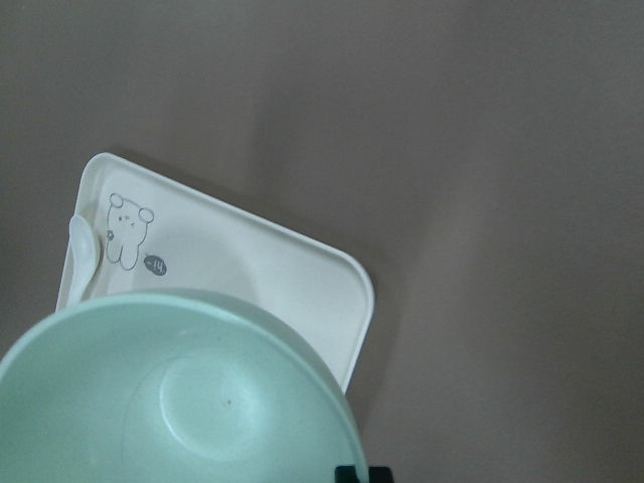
nearest pick (point (164, 201), point (42, 370)):
point (42, 370)
closer: point (456, 414) or point (180, 327):
point (180, 327)
point (359, 54) distance to camera:
12.2 inches
point (359, 54) → point (359, 369) length:
8.4 inches
estimated depth of point (359, 369):
12.5 inches
